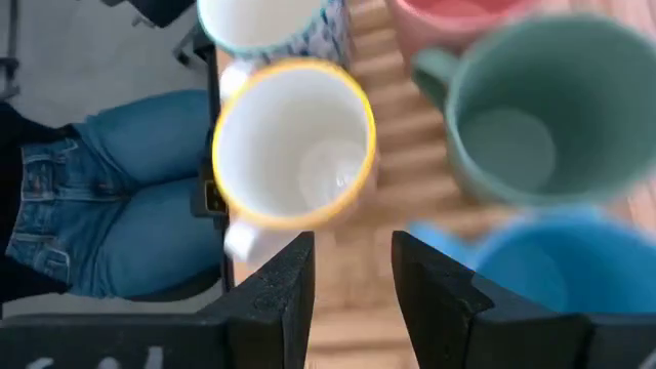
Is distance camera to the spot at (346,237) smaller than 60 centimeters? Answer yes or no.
yes
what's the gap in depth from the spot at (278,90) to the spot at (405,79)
8.8 centimeters
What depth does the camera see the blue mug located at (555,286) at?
20.1 centimeters
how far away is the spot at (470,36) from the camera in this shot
15.7 centimeters
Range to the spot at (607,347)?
3.5 centimeters
